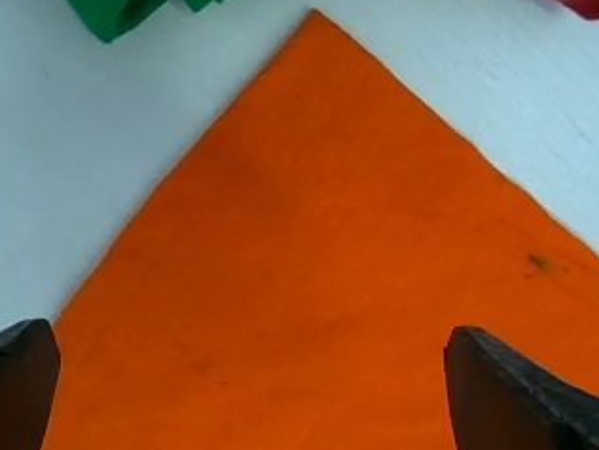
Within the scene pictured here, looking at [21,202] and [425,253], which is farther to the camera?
[425,253]

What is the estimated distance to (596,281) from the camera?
0.253m

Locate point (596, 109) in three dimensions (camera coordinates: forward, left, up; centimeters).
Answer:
(24.5, -9.6, 3.7)

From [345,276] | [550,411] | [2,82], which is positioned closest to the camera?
[550,411]

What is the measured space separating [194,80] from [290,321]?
0.263 feet

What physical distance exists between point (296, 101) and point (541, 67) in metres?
0.079

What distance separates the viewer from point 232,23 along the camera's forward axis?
0.221m

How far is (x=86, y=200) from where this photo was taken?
221 mm

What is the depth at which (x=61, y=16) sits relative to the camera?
21.3cm

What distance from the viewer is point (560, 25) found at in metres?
0.239

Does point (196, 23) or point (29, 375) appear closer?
point (29, 375)

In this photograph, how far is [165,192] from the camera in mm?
225

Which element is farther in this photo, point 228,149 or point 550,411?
point 228,149

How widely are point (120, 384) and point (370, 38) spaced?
5.18 inches

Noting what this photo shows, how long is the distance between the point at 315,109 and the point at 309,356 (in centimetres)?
7.8

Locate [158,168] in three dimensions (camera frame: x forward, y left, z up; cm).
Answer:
(22.3, 4.3, 1.7)

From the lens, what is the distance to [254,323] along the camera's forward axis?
0.771ft

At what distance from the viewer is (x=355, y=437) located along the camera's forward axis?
24.6cm

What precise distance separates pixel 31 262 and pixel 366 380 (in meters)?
0.113

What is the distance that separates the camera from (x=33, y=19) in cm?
21.2

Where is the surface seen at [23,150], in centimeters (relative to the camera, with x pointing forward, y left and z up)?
(21.6, 8.1, 2.2)

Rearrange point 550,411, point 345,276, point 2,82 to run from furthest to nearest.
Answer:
point 345,276 > point 2,82 > point 550,411

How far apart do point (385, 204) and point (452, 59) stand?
1.92 inches
